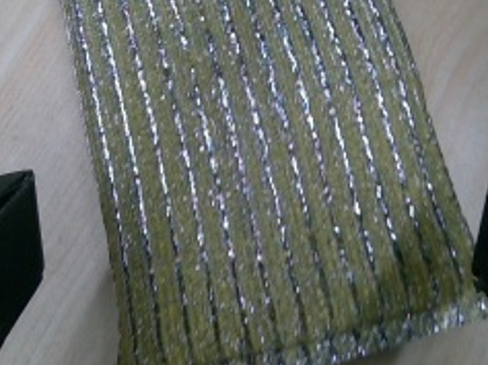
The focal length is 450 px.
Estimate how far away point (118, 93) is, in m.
0.124
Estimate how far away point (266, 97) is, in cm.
12.2
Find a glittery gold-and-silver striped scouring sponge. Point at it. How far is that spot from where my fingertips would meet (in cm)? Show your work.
Where the fingertips would meet: at (254, 192), depth ≈ 11.4 cm
Glittery gold-and-silver striped scouring sponge: at (291, 238), depth ≈ 11.4 cm
Ahead = object depth − fingertip depth = 11.4 − 11.4 = 0.0 cm
Right of the fingertips ≈ 0.9 cm
Down from the fingertips ≈ 1.2 cm
Total distance = √(ahead² + right² + down²) = √(0.0² + 0.9² + 1.2²) = 1.5 cm
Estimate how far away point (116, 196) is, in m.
0.119
